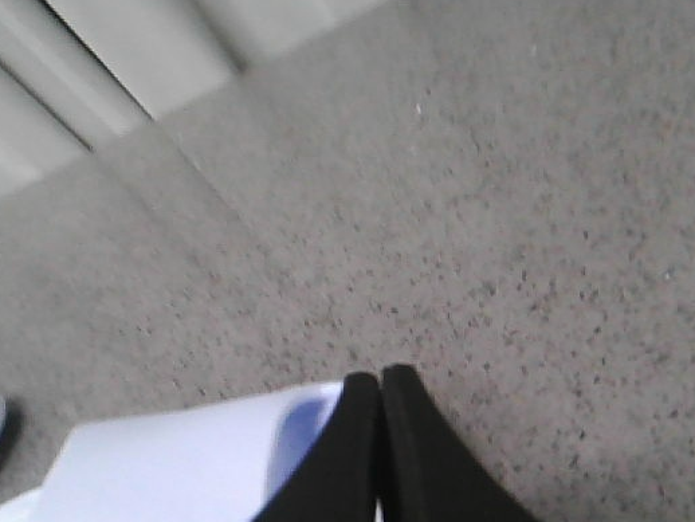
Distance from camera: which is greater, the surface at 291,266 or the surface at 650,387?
The more distant is the surface at 291,266.

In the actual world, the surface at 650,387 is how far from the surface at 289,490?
I'd say 15 centimeters.

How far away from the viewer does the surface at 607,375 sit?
21 centimeters from the camera.

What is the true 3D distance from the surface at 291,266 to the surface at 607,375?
Close to 17 centimeters.

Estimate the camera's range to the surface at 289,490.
It's about 8 centimeters away.

